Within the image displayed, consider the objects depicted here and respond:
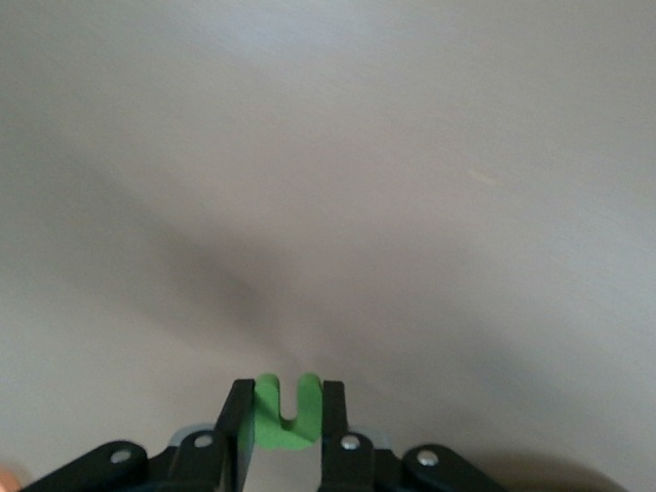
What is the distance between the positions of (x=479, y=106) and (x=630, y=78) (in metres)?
0.06

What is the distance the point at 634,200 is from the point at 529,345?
0.07m

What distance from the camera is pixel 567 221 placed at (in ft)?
0.60

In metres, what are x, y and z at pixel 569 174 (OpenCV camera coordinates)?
(0.095, -0.028, 0.180)

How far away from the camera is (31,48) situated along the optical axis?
176 mm

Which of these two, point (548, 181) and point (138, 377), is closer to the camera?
point (548, 181)

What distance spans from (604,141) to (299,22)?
0.13m

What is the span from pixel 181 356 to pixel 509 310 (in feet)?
0.47

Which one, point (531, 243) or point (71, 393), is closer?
point (531, 243)

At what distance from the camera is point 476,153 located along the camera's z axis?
0.588 feet

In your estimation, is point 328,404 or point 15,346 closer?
point 328,404

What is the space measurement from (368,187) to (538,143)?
6.8 cm

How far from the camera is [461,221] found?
0.18 metres

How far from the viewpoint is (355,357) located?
0.655ft

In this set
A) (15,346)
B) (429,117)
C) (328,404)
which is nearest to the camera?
(328,404)

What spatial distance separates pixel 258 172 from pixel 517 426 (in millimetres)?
159

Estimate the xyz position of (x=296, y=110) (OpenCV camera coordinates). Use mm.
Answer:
(-12, -53, 178)

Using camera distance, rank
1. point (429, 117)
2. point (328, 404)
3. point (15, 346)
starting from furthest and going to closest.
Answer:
1. point (15, 346)
2. point (429, 117)
3. point (328, 404)

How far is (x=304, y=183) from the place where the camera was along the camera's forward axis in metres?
0.18

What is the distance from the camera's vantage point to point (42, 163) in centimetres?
18.5

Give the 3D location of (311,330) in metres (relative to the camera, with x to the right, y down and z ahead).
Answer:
(-0.007, 0.036, 0.198)

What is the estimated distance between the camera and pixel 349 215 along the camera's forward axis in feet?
0.61

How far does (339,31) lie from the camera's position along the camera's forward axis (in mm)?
171
